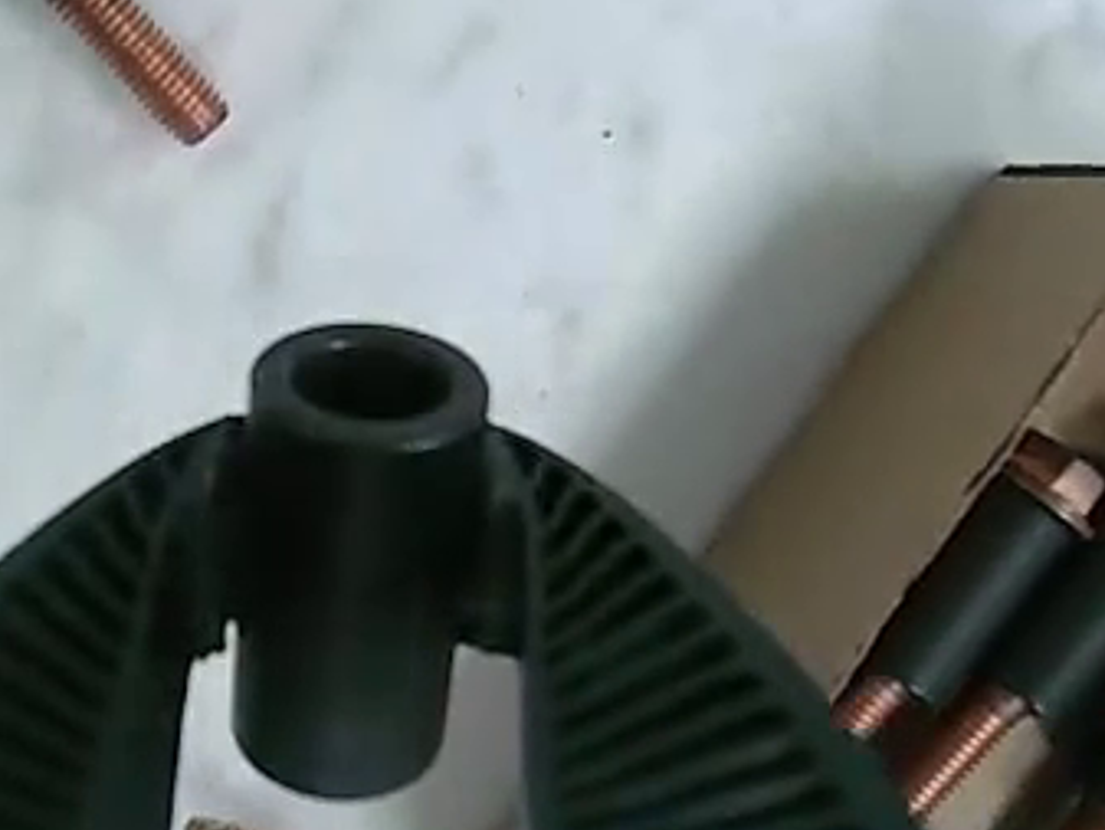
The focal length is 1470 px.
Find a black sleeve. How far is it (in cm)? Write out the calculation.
Position in the image: (359, 601)
Opposite edges: (370, 326), (370, 795)
Apparent size = 795 - 326 = 469 px
Actual size ≈ 4.2 cm
Depth = focal length * actual size / apparent size = 1470 * 4.2 / 469 = 13.2 cm
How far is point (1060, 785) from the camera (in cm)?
25.0
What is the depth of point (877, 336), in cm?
23.3
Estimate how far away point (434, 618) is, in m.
0.127
